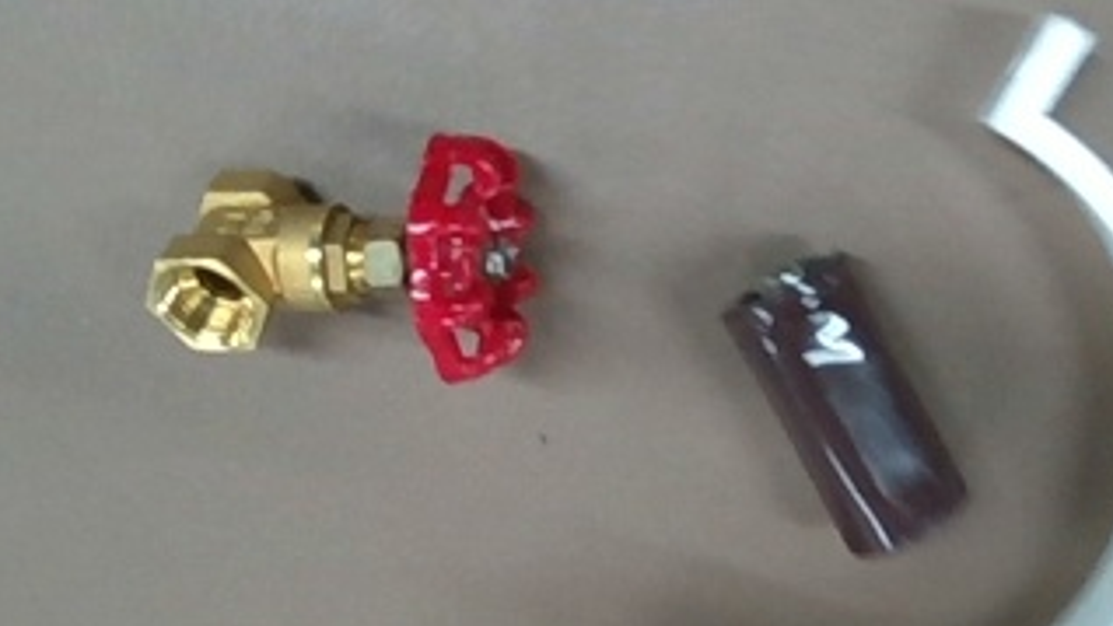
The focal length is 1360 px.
Between the red-wheeled brass valve @ (271, 246) and the dark brown electrolytic capacitor @ (806, 326), which would max() with key set to pixel x return, the dark brown electrolytic capacitor @ (806, 326) or the red-wheeled brass valve @ (271, 246)?
Answer:
the dark brown electrolytic capacitor
To move the view from the dark brown electrolytic capacitor @ (806, 326) over to the red-wheeled brass valve @ (271, 246), should the frame pan right or left?
Answer:
left
